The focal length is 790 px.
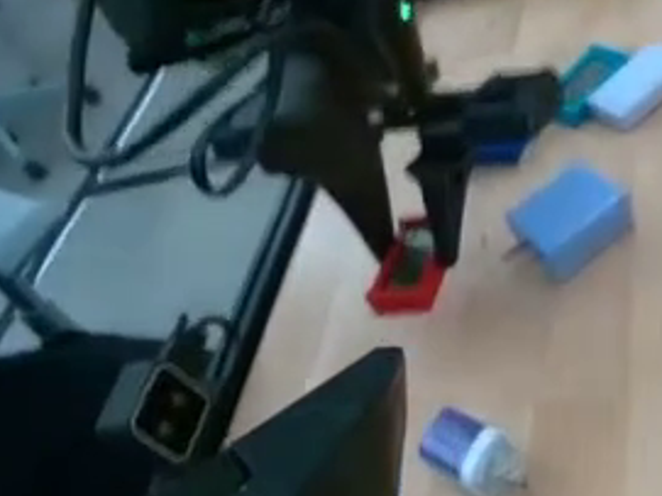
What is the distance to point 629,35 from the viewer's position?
52.8 centimetres

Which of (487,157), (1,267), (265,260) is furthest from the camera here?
(1,267)

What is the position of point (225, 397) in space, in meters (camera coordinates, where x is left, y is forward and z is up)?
(0.058, 0.488, -0.087)

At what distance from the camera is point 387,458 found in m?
0.093

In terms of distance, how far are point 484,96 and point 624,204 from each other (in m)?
0.110

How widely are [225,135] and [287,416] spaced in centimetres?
33.1

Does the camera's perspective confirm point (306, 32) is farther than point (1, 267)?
No

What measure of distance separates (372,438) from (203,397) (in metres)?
0.398

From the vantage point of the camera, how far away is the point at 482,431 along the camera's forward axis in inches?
13.77

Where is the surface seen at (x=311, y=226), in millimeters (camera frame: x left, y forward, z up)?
(11, 564, 15)

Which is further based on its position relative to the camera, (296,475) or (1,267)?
(1,267)

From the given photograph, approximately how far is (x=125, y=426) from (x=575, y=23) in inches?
16.00

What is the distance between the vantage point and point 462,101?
0.362 meters

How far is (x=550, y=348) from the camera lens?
0.395 metres

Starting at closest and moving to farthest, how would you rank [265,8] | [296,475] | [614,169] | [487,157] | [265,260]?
1. [296,475]
2. [265,8]
3. [614,169]
4. [487,157]
5. [265,260]

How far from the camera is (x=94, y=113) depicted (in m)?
3.040

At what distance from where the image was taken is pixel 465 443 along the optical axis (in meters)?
0.350

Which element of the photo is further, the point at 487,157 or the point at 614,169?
the point at 487,157

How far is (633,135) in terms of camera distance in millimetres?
462

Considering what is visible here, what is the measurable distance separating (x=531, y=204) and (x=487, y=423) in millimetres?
125

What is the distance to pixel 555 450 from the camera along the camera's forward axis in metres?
0.356

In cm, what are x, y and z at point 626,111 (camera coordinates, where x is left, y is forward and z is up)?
(-18.0, 45.9, 8.4)

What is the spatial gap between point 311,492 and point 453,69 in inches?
22.27
